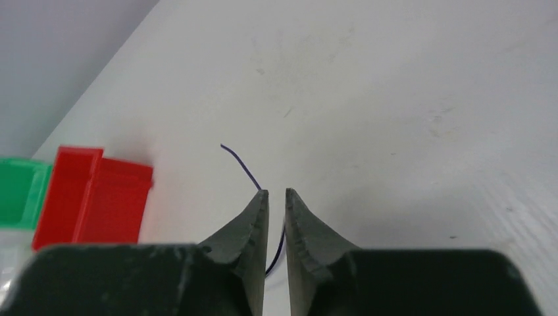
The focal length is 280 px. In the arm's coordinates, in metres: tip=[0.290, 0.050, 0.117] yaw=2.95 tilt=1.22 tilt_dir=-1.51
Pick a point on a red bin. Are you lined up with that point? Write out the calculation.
Red bin: at (99, 185)
Going straight down, the gripper lands at: (346, 205)
Error right in the picture ≈ -0.268 m
Error up in the picture ≈ 0.030 m
Picture right, in the arm's axes = (cos(yaw), sin(yaw)) = (cos(2.95), sin(2.95)) = (-0.982, 0.190)
Picture up, in the arm's axes = (-sin(yaw), cos(yaw)) = (-0.190, -0.982)
Move = error right · picture right + error up · picture up = -0.268 · (-0.982, 0.190) + 0.030 · (-0.190, -0.982) = (0.257, -0.080) m
New position = tip + move = (0.290, 0.050) + (0.257, -0.080) = (0.547, -0.030) m
Distance to move = √(0.257² + (-0.080)²) = 0.269 m
Lined up (within 0.02 m)? 0.269 ≥ 0.02, so no
